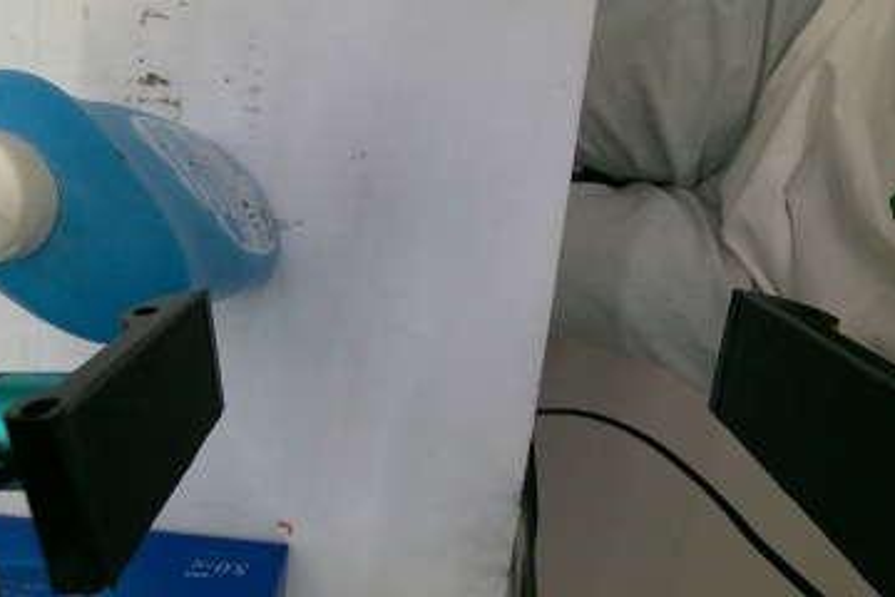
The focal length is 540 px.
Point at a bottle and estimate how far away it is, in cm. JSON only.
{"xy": [60, 192], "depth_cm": 13.6}
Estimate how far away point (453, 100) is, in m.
0.30
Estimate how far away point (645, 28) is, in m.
0.41
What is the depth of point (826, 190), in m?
0.37
